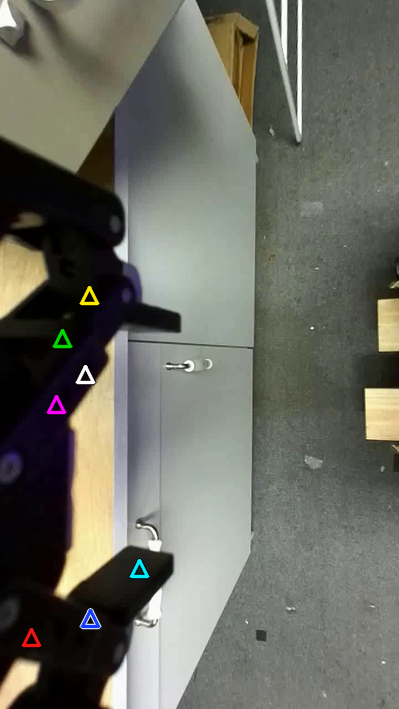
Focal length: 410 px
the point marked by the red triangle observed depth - 7.8 cm
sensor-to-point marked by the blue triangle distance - 9.7 cm
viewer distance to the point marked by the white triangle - 9.5 cm
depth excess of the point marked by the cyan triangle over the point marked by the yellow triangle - 4.0 cm
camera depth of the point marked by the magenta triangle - 8.7 cm
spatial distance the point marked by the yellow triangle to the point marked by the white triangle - 2.4 cm
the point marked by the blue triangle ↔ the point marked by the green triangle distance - 6.7 cm
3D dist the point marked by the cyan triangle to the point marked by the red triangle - 7.4 cm
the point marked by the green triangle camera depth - 8.9 cm
